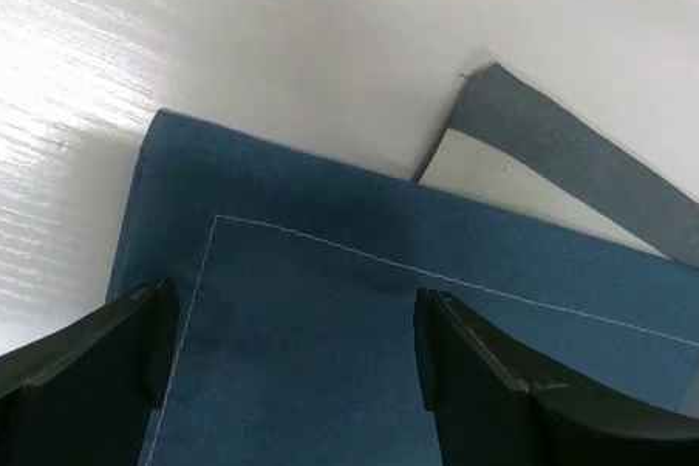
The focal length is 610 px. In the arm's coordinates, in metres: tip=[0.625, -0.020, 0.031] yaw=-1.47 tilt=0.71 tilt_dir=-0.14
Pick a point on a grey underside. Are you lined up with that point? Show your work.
Grey underside: pixel (563, 150)
Spot straight below the gripper: (286, 293)
Error right in the picture ≈ 0.073 m
Error up in the picture ≈ 0.036 m
Picture right, in the arm's axes = (cos(yaw), sin(yaw)) = (cos(-1.47), sin(-1.47)) = (0.101, -0.995)
Picture up, in the arm's axes = (-sin(yaw), cos(yaw)) = (0.995, 0.101)
Move = error right × picture right + error up × picture up = 0.073 × (0.101, -0.995) + 0.036 × (0.995, 0.101) = (0.043, -0.069) m
Goal = tip + move = (0.625, -0.020) + (0.043, -0.069) = (0.668, -0.089) m
Length of the move = √(0.043² + (-0.069)²) = 0.081 m
Lined up (within 0.02 m)? 0.081 ≥ 0.02, so no
